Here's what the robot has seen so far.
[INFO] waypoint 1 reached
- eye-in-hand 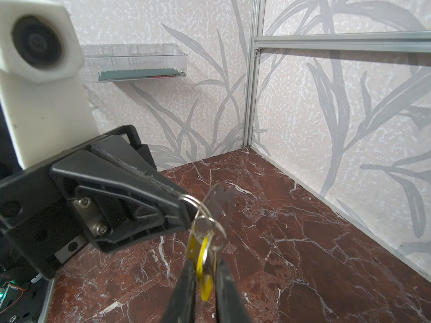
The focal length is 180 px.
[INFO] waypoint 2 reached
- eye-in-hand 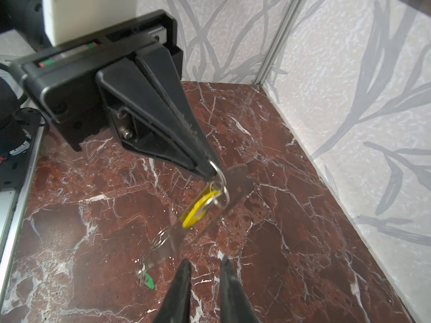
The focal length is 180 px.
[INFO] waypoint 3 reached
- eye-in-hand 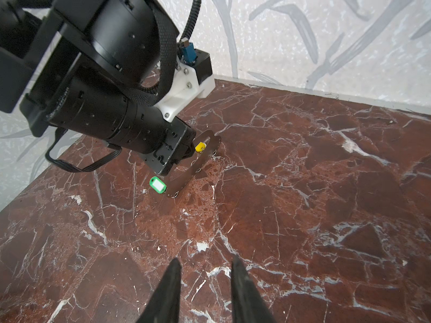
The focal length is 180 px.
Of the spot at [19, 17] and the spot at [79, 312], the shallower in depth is the spot at [19, 17].
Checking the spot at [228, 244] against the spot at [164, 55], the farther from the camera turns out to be the spot at [228, 244].
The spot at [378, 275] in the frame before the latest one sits 0.437 m from the camera.
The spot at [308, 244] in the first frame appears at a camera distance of 0.454 m.
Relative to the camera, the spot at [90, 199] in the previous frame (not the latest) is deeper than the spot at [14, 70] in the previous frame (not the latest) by 0.263 m.
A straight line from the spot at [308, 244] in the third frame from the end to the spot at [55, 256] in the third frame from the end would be 0.493 m long.
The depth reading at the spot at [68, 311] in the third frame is 0.285 m.
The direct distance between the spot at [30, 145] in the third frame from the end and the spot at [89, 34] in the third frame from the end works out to 0.560 m.
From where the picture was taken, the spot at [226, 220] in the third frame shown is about 0.307 m away.
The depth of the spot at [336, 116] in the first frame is 0.523 m.
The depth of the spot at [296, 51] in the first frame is 0.576 m.
